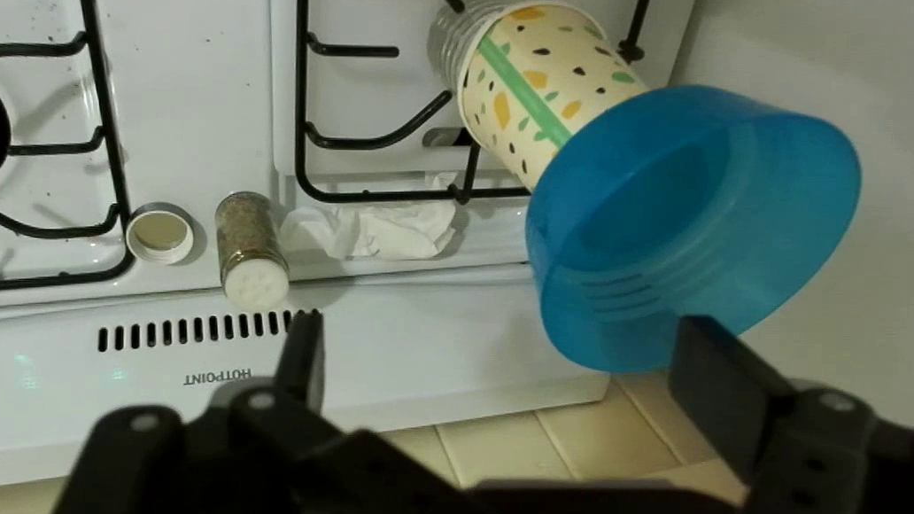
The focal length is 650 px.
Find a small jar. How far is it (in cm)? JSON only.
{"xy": [251, 262], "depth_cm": 39.3}
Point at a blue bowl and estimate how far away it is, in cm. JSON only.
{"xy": [693, 203], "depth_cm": 28.7}
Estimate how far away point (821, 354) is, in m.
0.403
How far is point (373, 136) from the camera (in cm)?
45.4
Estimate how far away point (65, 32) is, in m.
0.396
